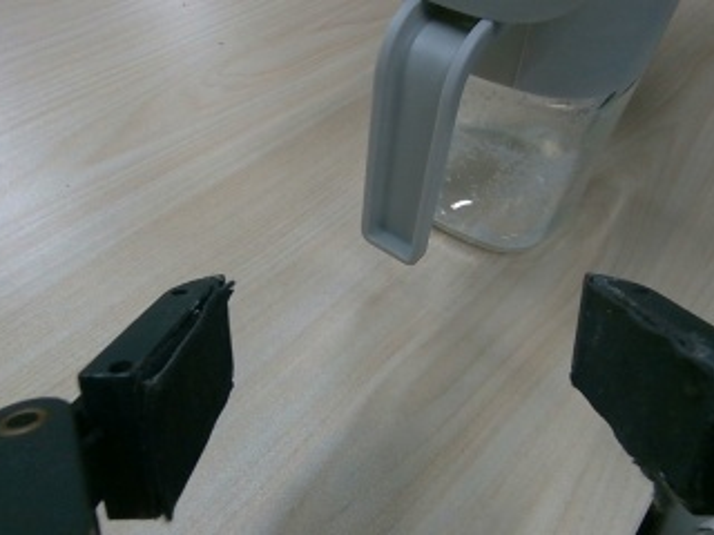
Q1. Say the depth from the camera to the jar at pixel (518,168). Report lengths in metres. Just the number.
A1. 0.187

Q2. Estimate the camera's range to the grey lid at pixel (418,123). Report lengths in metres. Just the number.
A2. 0.123

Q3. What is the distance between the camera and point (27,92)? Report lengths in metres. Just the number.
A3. 0.250

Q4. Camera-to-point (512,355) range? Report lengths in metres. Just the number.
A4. 0.160

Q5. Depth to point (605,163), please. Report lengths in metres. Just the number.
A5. 0.222

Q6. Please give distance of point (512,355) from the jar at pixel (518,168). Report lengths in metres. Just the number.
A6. 0.074

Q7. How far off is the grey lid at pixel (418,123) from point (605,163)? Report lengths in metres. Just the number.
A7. 0.142

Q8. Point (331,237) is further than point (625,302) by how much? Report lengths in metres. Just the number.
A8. 0.107

